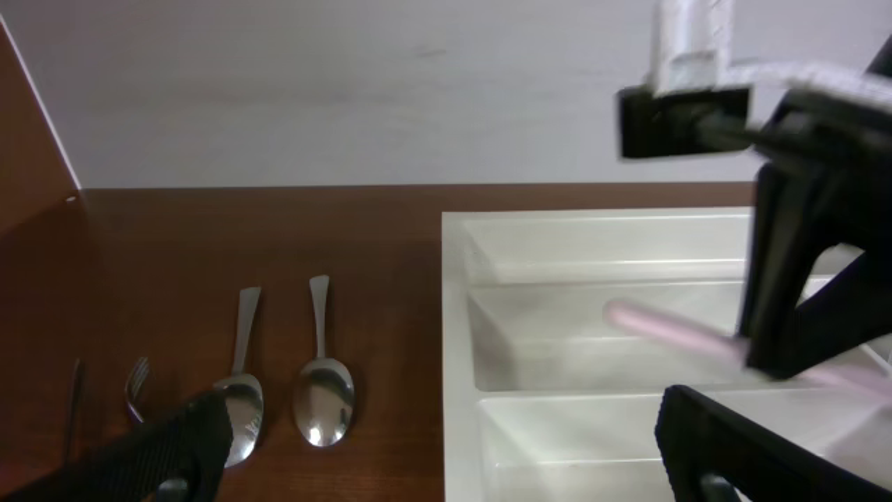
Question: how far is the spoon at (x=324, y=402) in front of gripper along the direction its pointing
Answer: 15.0 cm.

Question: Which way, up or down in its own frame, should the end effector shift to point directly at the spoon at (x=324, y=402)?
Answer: Down.

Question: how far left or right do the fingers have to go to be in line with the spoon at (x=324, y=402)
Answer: Left 8.1 cm.

